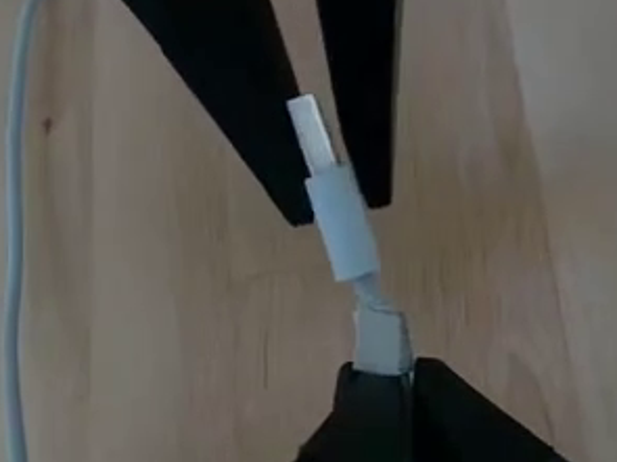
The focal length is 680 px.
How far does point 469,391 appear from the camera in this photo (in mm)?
91

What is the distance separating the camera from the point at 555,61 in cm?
18.5

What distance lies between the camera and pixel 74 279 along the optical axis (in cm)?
20.1

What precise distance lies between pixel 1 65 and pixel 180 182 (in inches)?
3.21

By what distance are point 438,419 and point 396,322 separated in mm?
23

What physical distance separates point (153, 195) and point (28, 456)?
0.082m

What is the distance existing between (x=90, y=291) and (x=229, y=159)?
0.055 m

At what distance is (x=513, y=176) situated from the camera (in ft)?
0.587

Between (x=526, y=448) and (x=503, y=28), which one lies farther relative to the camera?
(x=503, y=28)

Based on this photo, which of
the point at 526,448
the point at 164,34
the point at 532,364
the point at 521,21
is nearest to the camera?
the point at 526,448

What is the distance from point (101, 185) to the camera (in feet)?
0.681

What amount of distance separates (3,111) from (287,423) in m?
0.138

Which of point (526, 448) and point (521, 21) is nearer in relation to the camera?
point (526, 448)

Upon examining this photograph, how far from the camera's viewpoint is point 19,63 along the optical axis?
0.748 feet

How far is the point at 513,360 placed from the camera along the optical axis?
0.166m

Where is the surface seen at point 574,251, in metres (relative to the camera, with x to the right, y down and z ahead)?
(0.068, 0.005, 0.170)

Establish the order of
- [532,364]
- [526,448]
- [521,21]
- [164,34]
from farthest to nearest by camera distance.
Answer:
[521,21]
[532,364]
[164,34]
[526,448]

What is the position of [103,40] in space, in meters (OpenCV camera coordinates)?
(-0.065, -0.061, 0.223)

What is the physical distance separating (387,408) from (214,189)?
0.124 m

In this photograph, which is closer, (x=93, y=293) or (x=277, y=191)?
(x=277, y=191)

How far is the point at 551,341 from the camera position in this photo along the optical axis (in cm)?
16.5

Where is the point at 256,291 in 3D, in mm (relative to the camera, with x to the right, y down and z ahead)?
(-14, 17, 187)

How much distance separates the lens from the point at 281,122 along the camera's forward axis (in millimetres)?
107
